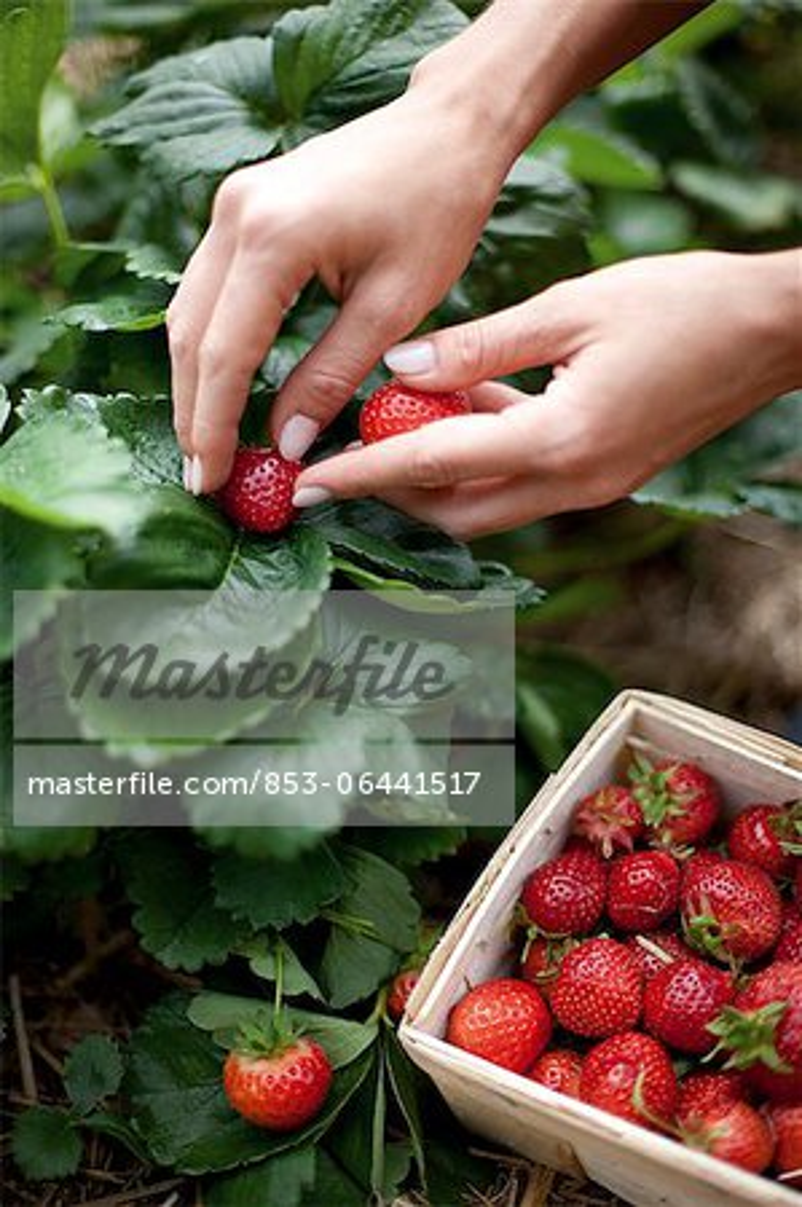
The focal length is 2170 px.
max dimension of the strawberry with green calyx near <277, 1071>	0.050 metres
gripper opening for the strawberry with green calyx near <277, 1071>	0.030 metres
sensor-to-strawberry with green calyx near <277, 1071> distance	0.607 metres
